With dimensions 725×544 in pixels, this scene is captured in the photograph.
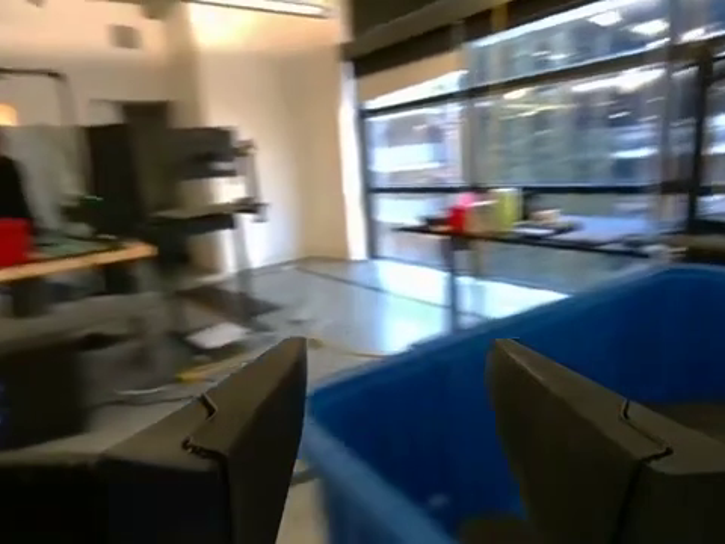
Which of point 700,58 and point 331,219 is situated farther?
point 331,219

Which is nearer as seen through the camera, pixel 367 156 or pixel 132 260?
pixel 132 260

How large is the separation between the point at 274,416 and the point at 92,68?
168.41 inches

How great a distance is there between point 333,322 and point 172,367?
1.216m

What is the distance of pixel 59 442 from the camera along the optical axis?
2.429 metres

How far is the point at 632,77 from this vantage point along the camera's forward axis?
337.9cm

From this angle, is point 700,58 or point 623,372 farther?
point 700,58

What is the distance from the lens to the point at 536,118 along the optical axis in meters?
3.975

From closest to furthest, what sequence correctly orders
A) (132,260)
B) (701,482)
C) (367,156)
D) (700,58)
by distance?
(701,482) → (700,58) → (132,260) → (367,156)

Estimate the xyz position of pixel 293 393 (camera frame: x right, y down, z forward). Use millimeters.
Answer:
(-11, 19, 75)

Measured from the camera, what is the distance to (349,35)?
542.3 cm

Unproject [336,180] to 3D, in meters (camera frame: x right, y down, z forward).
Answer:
(-0.314, -1.070, 5.738)

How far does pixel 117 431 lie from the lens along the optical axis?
247.1cm

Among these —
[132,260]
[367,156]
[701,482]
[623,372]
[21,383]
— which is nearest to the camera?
[701,482]

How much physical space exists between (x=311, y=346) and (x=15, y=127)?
8.083 feet

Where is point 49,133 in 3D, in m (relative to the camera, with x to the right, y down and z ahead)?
(-2.167, -0.956, 3.318)

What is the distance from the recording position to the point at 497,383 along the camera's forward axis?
0.321ft

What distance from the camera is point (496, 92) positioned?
4260mm

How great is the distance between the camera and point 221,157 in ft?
10.964

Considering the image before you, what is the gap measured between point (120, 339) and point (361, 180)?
3497 millimetres

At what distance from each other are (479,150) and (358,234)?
1.898 metres

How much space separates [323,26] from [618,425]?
238.37 inches

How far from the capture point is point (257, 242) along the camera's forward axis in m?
5.426
